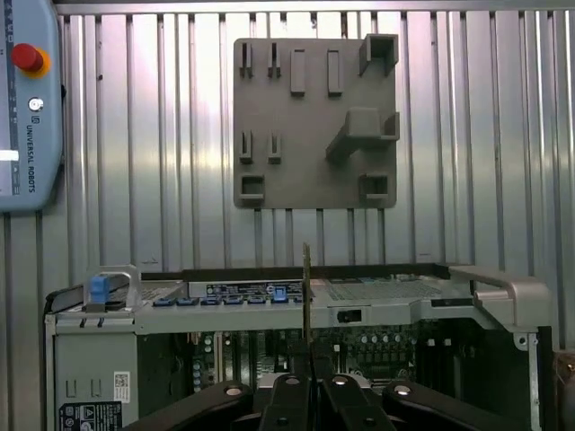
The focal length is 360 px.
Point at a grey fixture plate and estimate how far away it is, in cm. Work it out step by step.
Location: (310, 96)
Edges: (316, 39), (316, 207)
Apparent size = 207 - 39 = 168 px
True size ≈ 21.6 cm
Depth = focal length * true size / apparent size = 360 * 21.6 / 168 = 46.3 cm
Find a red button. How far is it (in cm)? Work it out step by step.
Location: (27, 58)
Edges: (27, 44), (27, 71)
Apparent size = 71 - 44 = 27 px
True size ≈ 3.0 cm
Depth = focal length * true size / apparent size = 360 * 3.0 / 27 = 40.0 cm
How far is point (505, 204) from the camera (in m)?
0.464
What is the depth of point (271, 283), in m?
0.436
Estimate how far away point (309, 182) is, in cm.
45.3
